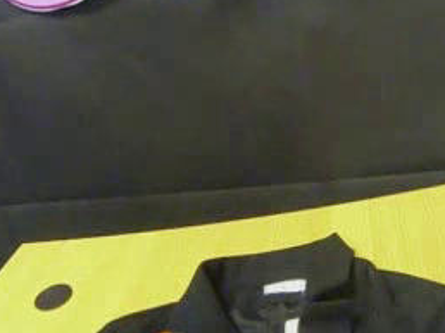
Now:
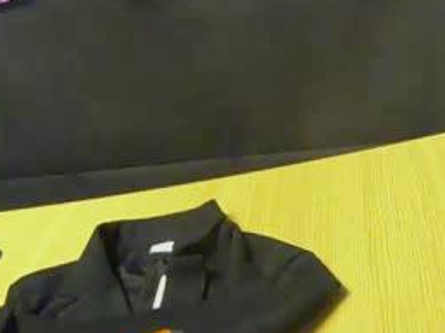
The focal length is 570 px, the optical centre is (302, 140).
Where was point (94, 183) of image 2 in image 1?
[170, 208]
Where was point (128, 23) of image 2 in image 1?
[215, 32]
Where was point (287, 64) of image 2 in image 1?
[397, 82]
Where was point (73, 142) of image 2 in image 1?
[145, 162]
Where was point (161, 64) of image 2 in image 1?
[255, 78]
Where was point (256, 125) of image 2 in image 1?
[358, 146]
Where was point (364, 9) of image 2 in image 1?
out of view
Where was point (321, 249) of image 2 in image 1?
out of view
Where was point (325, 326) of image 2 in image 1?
out of view
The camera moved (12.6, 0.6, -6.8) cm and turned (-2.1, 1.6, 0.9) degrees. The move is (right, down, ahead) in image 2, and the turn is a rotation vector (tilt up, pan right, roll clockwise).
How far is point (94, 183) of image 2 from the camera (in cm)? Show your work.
Match in image 1: (170, 208)
Lens distortion: too large to triangulate
Depth by eye ≈ 94.3 cm
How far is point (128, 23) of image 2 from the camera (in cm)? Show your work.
Match in image 1: (215, 32)
Lens distortion: too large to triangulate
Depth by eye ≈ 81.2 cm
